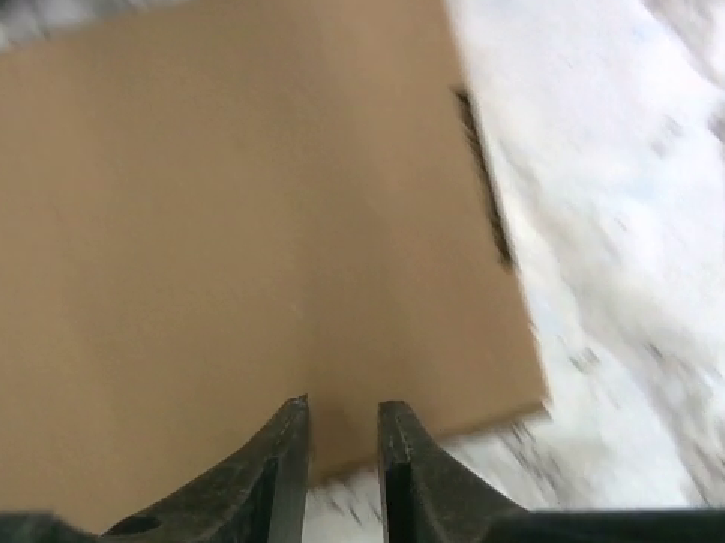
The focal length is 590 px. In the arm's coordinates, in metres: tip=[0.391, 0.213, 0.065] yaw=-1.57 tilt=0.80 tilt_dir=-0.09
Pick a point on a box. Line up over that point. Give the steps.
Box: pixel (173, 221)
Where the gripper would land: (340, 398)
Offset right in the image ≈ -0.044 m
Offset up in the image ≈ 0.049 m
Image right, in the arm's axes = (cos(yaw), sin(yaw)) = (cos(-1.57), sin(-1.57)) = (0.001, -1.000)
Image up, in the arm's axes = (-sin(yaw), cos(yaw)) = (1.000, 0.001)
Move = offset right × image right + offset up × image up = -0.044 × (0.001, -1.000) + 0.049 × (1.000, 0.001) = (0.049, 0.044) m
Goal = tip + move = (0.391, 0.213) + (0.049, 0.044) = (0.440, 0.257) m
Length of the move = √(0.049² + 0.044²) = 0.066 m
Lined up before moving (within 0.02 m)? 0.066 ≥ 0.02, so no
